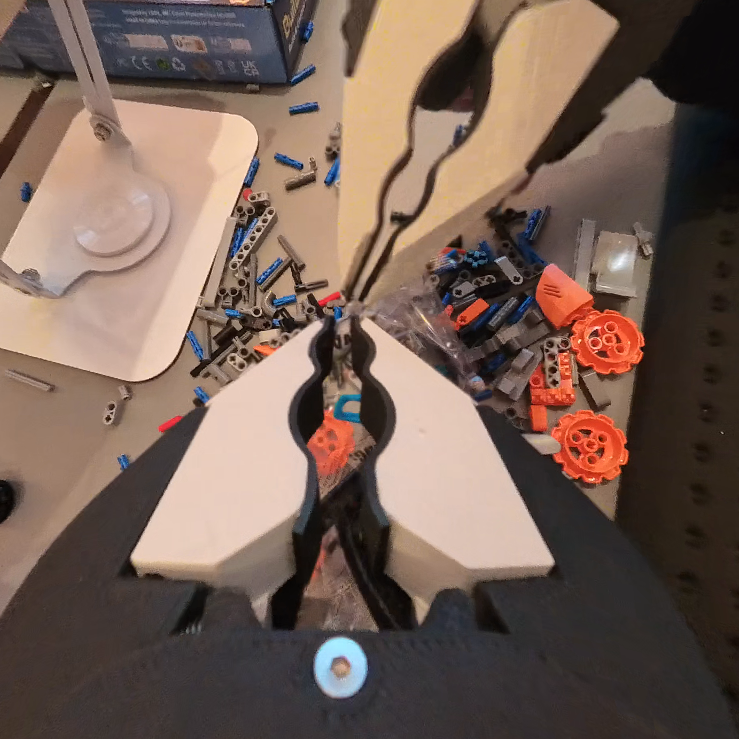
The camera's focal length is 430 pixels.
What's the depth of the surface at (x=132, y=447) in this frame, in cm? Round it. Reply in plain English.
The depth of the surface at (x=132, y=447) is 27 cm.
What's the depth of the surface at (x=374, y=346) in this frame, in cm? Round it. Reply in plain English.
The depth of the surface at (x=374, y=346) is 12 cm.
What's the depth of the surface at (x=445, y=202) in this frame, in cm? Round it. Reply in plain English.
The depth of the surface at (x=445, y=202) is 13 cm.
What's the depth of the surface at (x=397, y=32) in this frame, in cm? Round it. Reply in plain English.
The depth of the surface at (x=397, y=32) is 12 cm.
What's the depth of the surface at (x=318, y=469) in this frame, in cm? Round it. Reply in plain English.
The depth of the surface at (x=318, y=469) is 25 cm.
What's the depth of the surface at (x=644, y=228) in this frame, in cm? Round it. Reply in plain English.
The depth of the surface at (x=644, y=228) is 29 cm.
